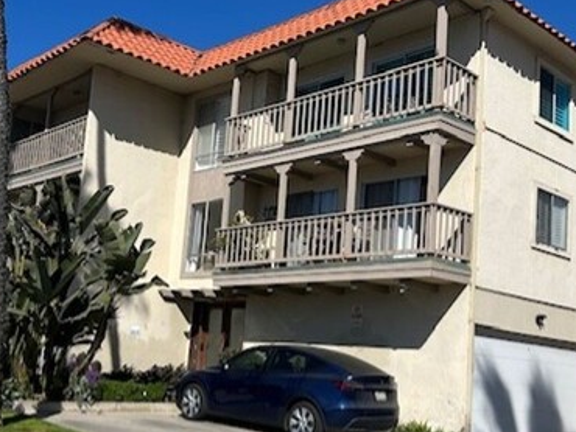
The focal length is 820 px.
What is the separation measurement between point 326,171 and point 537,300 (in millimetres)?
5474

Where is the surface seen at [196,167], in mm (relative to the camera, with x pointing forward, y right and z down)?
(22357, -2488, -1330)

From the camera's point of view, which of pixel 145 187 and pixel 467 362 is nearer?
pixel 467 362

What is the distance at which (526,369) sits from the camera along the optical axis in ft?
56.8

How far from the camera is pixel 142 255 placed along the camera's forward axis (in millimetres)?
17239

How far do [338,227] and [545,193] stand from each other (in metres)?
4.92

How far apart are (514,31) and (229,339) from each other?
10.2 metres

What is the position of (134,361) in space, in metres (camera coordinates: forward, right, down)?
(20.53, -3.90, 3.70)

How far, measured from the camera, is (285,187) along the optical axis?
18.7 metres

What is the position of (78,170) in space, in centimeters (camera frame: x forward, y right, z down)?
(2083, -535, -117)

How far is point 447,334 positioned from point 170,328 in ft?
28.1

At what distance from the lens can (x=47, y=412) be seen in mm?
14889

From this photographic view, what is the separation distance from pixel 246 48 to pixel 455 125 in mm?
6646

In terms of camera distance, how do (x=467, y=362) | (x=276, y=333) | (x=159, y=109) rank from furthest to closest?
1. (x=159, y=109)
2. (x=276, y=333)
3. (x=467, y=362)

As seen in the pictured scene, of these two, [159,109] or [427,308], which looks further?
[159,109]

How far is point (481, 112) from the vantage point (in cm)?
1650

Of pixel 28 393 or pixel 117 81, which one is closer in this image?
pixel 28 393

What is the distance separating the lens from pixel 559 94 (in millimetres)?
19206

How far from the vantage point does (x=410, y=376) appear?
16295 mm

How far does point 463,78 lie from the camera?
1653 centimetres

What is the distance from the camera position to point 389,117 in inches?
652

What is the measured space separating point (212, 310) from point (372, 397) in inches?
365

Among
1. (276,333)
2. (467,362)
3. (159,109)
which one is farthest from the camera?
(159,109)
